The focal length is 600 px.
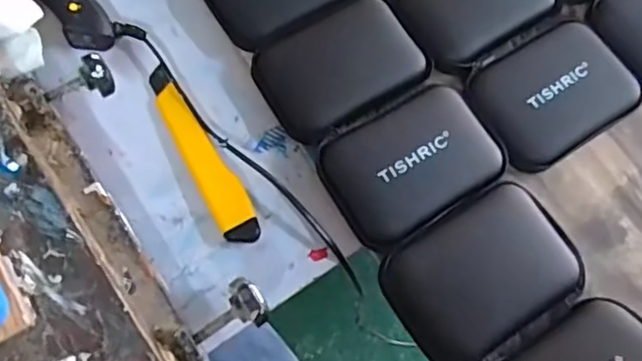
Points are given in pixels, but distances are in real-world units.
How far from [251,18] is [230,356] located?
26.7cm

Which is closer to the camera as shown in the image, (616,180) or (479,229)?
(479,229)

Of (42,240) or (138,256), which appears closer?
(42,240)

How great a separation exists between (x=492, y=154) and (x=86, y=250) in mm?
301

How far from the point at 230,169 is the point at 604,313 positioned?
29.1 cm

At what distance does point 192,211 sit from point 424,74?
0.22m

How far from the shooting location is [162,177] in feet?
1.54

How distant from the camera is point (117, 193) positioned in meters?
0.46

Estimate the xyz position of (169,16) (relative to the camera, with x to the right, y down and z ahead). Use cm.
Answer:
(-13.3, -14.4, 51.1)

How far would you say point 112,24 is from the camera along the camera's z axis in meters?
0.48

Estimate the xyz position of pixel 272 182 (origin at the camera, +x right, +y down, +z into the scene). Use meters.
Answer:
(-0.039, 0.001, 0.475)

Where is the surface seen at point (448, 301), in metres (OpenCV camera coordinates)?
(0.089, 0.084, 0.430)

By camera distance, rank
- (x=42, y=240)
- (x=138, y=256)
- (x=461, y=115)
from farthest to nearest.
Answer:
(x=461, y=115)
(x=138, y=256)
(x=42, y=240)

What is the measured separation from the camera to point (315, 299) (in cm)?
108.9

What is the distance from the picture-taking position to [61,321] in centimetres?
36.5

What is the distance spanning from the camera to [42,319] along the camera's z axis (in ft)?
1.19

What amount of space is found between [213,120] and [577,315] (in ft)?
1.02

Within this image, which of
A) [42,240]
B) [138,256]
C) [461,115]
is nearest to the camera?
[42,240]

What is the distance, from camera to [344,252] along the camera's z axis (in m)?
0.46

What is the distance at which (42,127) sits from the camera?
1.403 feet

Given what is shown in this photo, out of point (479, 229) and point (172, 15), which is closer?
point (479, 229)

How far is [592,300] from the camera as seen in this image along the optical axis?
44.2cm

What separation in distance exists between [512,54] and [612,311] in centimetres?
21.4
